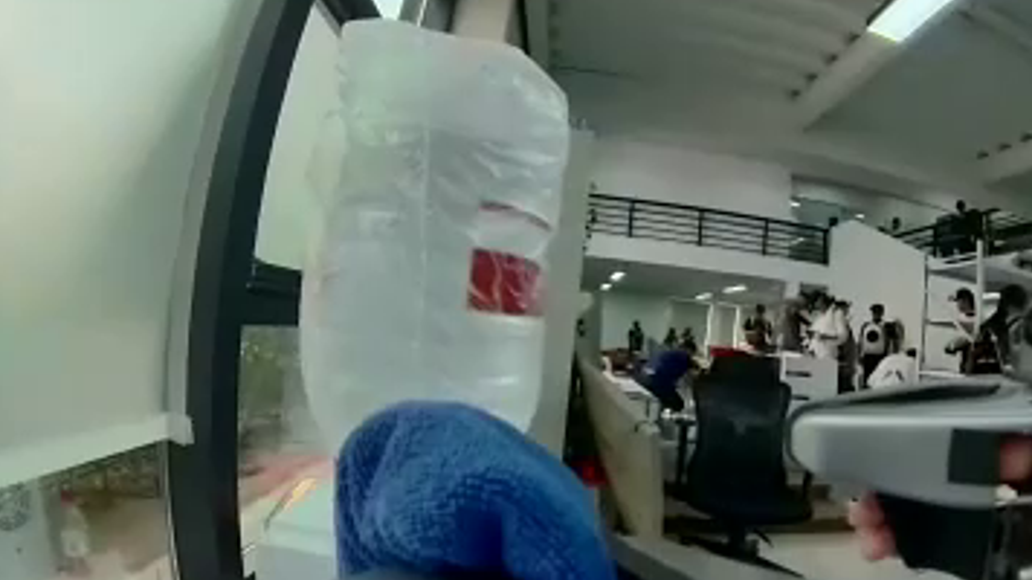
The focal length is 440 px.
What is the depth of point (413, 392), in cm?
34.2
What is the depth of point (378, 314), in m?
0.336
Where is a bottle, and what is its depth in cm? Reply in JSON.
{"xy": [450, 134], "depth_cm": 33.8}
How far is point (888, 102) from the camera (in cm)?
240.9
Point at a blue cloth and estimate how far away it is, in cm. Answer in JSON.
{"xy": [444, 491], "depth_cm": 8.1}
